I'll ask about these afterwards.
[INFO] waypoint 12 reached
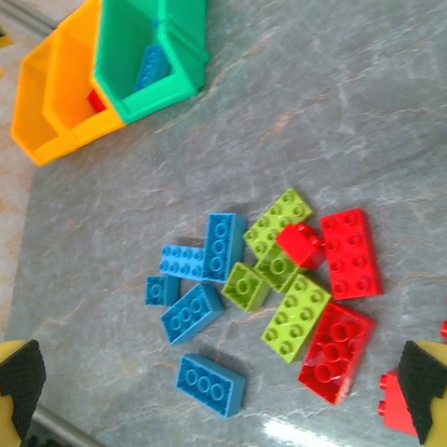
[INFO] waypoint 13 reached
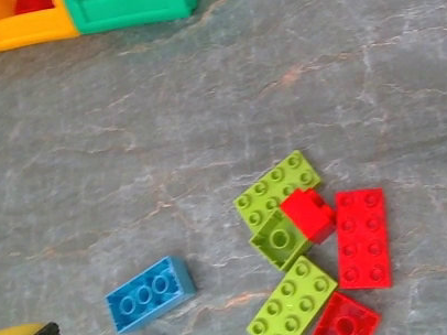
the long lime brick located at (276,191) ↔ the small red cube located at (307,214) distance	4.3cm
